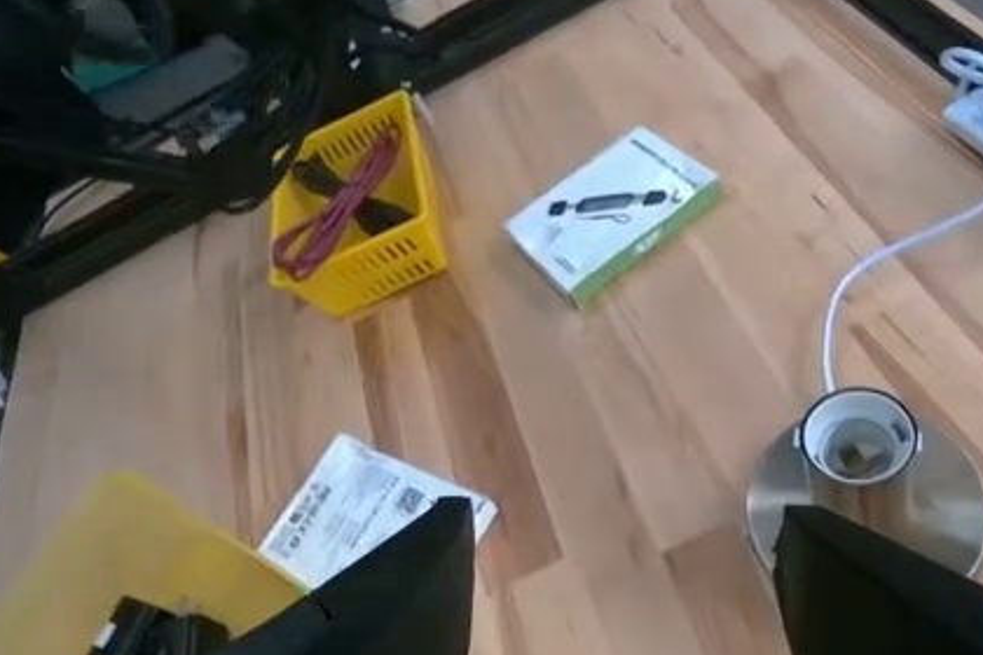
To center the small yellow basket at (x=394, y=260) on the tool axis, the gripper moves 122 millimeters left and 36 millimeters down.
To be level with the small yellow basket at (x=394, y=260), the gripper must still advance 402 millimeters.
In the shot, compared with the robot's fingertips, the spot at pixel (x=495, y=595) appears lower.
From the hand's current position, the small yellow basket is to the left.
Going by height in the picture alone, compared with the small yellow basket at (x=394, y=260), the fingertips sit lower.
